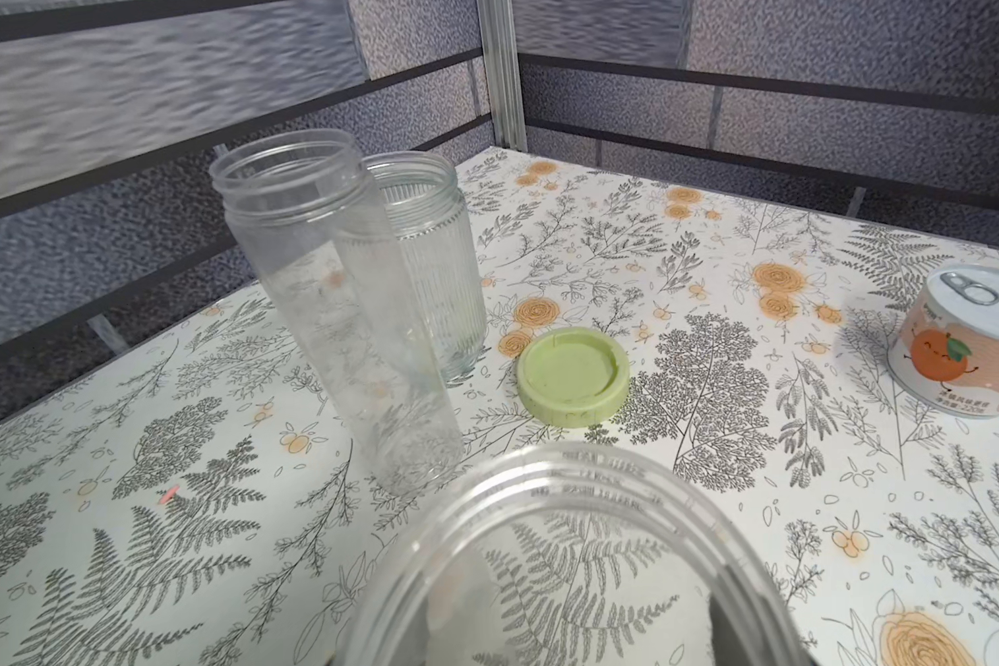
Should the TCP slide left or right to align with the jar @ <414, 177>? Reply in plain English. In this image, the jar @ <414, 177> sits on the gripper's left.
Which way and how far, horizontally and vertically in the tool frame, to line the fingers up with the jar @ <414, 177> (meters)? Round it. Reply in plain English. In the tool frame, pointing the fingers straight at the jar @ <414, 177> calls for a shift of 0.09 m left and 0.04 m up.
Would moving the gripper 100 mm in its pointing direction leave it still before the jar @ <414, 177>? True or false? True.
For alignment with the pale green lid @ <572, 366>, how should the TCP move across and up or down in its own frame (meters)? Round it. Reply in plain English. Aligning the claw with the pale green lid @ <572, 366> in the gripper frame takes 0.01 m right and 0.08 m down.
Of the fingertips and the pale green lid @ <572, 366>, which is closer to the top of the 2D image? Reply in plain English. The pale green lid @ <572, 366> is nearer the top of the 2D image than the fingertips.
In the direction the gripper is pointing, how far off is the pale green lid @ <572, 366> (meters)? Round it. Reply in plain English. The forward distance from the fingertips along the gripper's axis to the pale green lid @ <572, 366> is 0.22 m.
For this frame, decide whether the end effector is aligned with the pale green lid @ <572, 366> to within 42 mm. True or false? False.
